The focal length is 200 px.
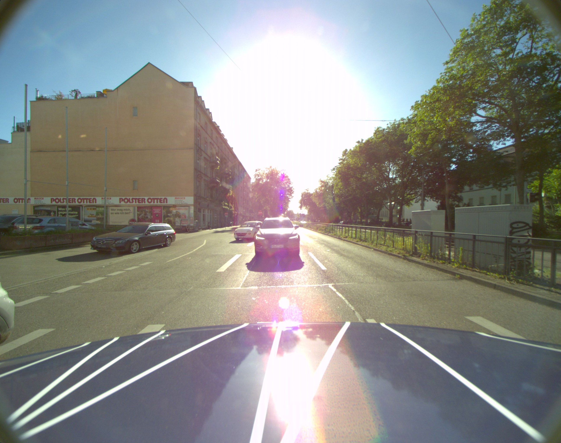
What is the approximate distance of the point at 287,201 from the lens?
72149mm

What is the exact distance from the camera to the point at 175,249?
12.1 meters

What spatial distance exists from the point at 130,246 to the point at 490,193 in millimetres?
57312

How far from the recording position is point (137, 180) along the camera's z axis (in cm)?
2690

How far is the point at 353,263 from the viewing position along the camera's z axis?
718 cm

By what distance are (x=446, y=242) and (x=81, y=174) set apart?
40.4 metres

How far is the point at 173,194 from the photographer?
2650 cm

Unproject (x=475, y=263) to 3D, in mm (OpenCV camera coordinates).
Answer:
(5085, 1046, 5164)

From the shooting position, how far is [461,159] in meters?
25.4

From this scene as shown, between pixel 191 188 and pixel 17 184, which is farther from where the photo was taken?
pixel 17 184

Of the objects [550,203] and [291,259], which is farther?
[550,203]

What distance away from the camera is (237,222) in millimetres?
53691

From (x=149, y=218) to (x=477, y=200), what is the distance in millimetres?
61156

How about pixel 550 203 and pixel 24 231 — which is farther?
pixel 550 203

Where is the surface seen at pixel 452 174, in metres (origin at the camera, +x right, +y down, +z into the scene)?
(23.69, -6.86, 27.31)

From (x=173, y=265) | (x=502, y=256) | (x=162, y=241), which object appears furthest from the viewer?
(x=162, y=241)

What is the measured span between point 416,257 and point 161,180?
29.6 metres

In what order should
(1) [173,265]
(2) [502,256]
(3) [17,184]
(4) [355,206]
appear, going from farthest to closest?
1. (4) [355,206]
2. (3) [17,184]
3. (1) [173,265]
4. (2) [502,256]

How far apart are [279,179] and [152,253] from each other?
57893mm

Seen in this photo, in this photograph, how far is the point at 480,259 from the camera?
4973 mm

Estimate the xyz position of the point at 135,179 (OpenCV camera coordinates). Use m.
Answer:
(-19.99, -6.00, 26.96)

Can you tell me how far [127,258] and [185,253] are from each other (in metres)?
2.48

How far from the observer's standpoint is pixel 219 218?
3710 centimetres
